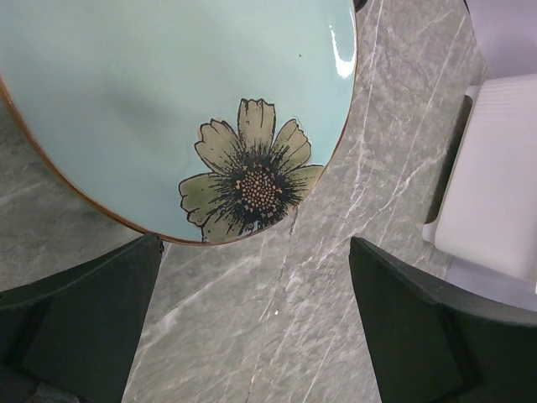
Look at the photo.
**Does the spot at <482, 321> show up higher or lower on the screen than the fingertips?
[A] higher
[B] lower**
[B]

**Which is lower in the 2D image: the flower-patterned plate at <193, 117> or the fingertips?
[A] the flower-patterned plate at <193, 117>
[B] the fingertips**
[B]

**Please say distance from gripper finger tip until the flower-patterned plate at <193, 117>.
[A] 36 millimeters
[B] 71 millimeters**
[B]

